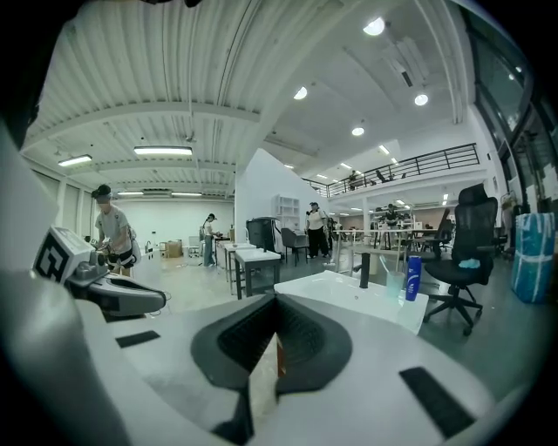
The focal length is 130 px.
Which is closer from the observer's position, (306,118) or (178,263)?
(178,263)

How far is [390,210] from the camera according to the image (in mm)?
3686

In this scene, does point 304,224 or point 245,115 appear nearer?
point 245,115

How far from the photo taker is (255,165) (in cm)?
347.8

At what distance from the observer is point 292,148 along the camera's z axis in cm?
628.7

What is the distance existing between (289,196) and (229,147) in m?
2.403

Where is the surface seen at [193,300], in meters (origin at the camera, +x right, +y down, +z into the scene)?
(-1.302, 1.103, 1.656)

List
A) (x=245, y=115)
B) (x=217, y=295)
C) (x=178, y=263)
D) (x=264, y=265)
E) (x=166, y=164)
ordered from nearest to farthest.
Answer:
(x=264, y=265), (x=245, y=115), (x=217, y=295), (x=166, y=164), (x=178, y=263)

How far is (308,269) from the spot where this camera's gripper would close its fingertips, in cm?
245.5

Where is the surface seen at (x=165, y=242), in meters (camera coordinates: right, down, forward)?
(-4.312, 0.521, 4.050)

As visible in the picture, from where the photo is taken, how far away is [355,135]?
191.26 inches

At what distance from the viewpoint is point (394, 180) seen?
3851mm

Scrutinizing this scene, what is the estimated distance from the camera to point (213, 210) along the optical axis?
4.699m

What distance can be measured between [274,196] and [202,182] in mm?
2489

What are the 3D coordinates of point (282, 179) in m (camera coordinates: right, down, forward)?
(0.117, -1.616, 4.102)

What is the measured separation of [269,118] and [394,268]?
10.559ft

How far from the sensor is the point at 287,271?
2.326 metres

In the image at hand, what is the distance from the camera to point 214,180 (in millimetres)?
3920

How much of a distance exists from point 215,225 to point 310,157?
6580mm

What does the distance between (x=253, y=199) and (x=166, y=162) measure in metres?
2.464

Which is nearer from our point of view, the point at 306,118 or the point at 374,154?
the point at 306,118

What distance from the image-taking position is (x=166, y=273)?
261.1 centimetres

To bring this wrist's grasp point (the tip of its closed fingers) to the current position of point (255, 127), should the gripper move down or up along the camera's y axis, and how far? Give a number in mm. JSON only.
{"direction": "up", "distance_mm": 1629}

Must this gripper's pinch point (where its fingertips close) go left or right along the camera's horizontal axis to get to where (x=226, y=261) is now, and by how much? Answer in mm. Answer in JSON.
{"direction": "left", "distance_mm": 1121}

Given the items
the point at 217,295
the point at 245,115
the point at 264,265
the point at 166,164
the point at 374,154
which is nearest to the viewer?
the point at 264,265

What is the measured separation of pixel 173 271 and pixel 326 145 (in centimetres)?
823.7

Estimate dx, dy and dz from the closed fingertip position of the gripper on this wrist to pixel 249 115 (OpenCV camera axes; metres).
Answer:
(-0.419, -1.693, 1.424)
